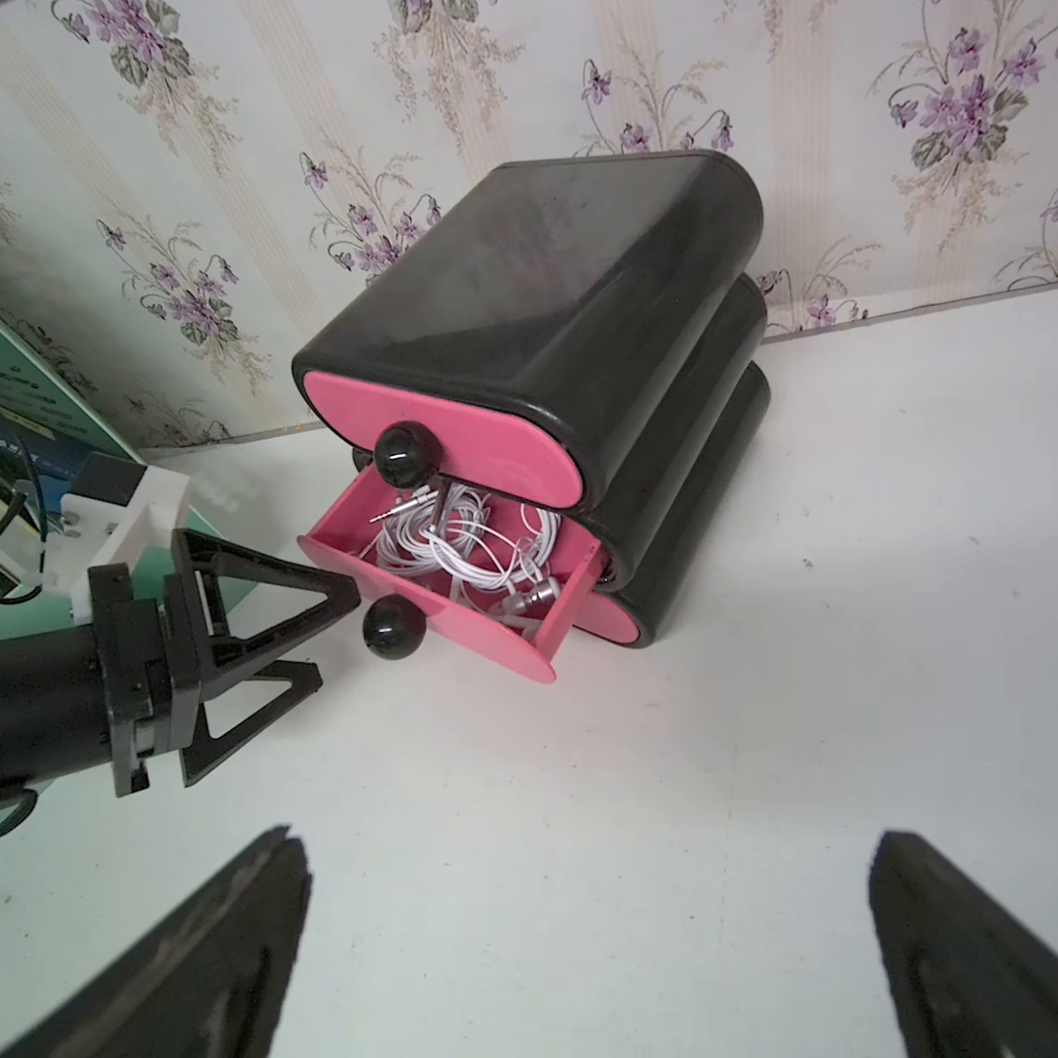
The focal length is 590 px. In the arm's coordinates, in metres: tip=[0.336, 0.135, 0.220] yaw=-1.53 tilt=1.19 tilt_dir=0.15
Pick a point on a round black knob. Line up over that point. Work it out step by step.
Round black knob: at (409, 450)
Spot straight below the gripper: (714, 999)
Gap right in the picture ~ -0.097 m
Gap up in the picture ~ 0.179 m
Picture right, in the arm's axes = (cos(yaw), sin(yaw)) = (cos(-1.53), sin(-1.53)) = (0.041, -0.999)
Picture up, in the arm's axes = (-sin(yaw), cos(yaw)) = (0.999, 0.041)
Move = gap right * picture right + gap up * picture up = -0.097 * (0.041, -0.999) + 0.179 * (0.999, 0.041) = (0.175, 0.104) m
Goal = tip + move = (0.336, 0.135) + (0.175, 0.104) = (0.511, 0.239) m
Distance to move = sqrt(0.175**2 + 0.104**2) = 0.204 m
Lined up before moving (within 0.02 m)? 0.204 >= 0.02, so no
